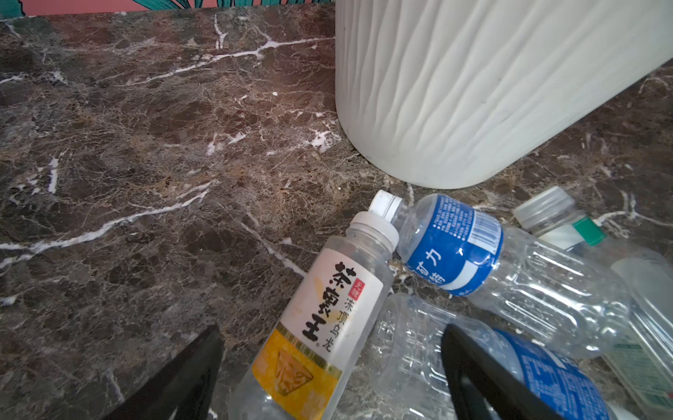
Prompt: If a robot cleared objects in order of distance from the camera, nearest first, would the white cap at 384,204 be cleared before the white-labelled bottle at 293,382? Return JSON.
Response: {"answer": "no"}

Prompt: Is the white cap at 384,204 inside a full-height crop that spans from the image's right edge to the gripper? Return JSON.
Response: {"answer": "yes"}

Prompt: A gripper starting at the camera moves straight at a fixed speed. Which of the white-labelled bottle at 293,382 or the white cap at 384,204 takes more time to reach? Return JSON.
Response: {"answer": "the white cap"}

